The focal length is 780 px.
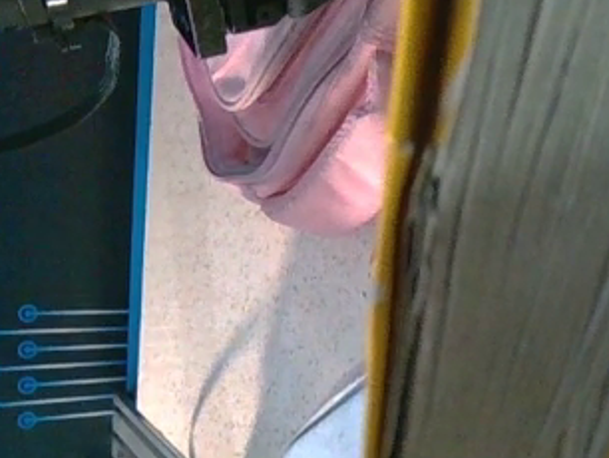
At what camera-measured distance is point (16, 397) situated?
80.4cm

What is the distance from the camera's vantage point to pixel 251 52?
435mm

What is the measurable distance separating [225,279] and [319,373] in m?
0.151

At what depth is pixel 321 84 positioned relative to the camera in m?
0.363

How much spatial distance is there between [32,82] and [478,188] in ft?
2.599

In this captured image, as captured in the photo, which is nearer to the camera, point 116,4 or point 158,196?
point 116,4

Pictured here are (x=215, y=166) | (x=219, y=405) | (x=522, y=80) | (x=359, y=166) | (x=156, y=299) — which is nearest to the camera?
(x=522, y=80)

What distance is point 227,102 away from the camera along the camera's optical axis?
457mm

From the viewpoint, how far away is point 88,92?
80.7cm

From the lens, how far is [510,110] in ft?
0.149

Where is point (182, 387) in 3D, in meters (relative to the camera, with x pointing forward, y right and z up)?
(0.680, -0.104, -0.137)

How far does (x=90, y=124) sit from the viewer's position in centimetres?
81.2

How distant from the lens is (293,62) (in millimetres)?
399

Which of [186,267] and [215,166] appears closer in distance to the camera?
[215,166]

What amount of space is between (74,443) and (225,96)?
20.50 inches

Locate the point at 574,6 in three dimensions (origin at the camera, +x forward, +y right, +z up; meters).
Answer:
(0.044, 0.015, 0.013)

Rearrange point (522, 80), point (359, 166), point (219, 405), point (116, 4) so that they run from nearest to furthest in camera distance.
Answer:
point (522, 80) < point (116, 4) < point (359, 166) < point (219, 405)

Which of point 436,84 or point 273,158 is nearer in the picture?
point 436,84

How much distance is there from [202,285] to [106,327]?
0.777 feet

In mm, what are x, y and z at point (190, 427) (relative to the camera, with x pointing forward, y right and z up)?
(665, -96, -168)

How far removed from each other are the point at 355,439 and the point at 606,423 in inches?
13.16

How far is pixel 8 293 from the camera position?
792 millimetres

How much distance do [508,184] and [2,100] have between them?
78.8 centimetres
